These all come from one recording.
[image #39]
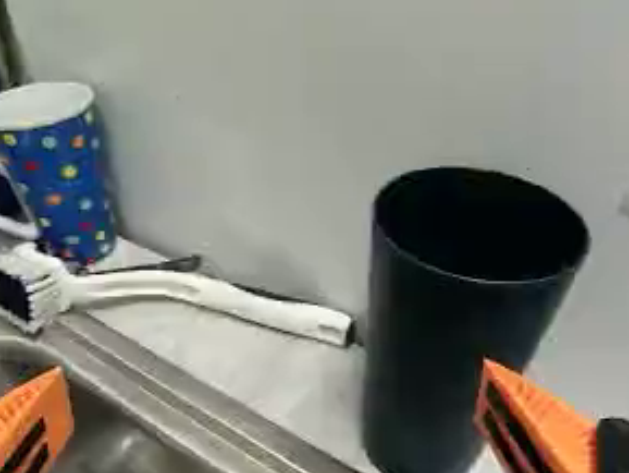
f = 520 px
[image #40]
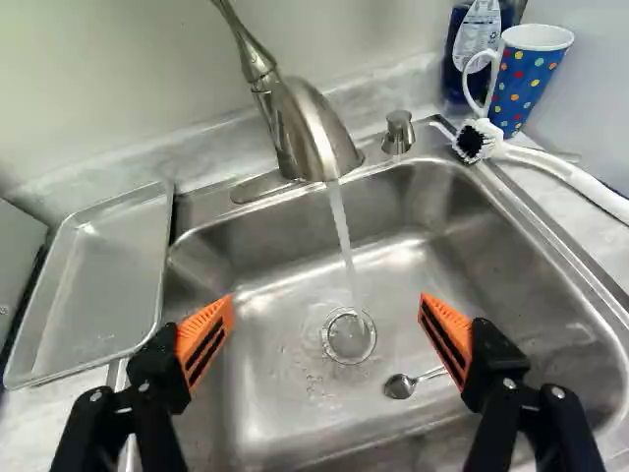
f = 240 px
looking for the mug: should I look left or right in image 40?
Right
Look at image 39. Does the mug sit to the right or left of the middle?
Left
